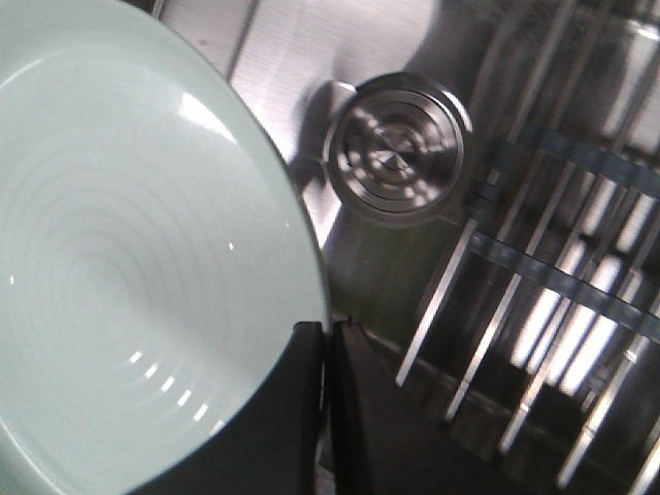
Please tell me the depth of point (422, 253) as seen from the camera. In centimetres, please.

Roughly 45 centimetres.

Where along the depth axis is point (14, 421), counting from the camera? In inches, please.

Roughly 7 inches.

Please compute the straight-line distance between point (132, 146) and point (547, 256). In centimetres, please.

Roughly 27 centimetres.

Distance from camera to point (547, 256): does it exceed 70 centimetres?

No.

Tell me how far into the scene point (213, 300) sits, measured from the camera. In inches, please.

Roughly 6 inches.

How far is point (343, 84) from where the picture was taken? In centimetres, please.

Roughly 47 centimetres.

